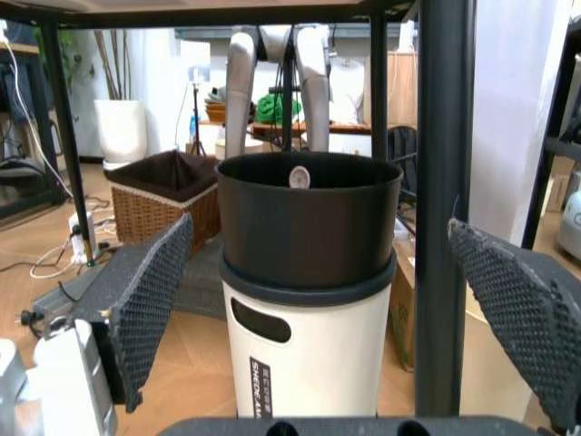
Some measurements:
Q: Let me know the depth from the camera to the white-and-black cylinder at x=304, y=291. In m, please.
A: 0.280 m, roughly.
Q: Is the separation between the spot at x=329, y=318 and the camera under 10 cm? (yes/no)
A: no
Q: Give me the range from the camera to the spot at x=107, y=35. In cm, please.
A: The spot at x=107, y=35 sits about 260.6 cm away.
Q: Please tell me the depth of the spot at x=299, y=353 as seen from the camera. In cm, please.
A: I'd estimate 29.6 cm.
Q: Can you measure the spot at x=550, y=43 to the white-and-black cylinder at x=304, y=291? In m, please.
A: They're about 0.689 m apart.
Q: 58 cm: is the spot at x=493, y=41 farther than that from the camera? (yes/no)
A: yes
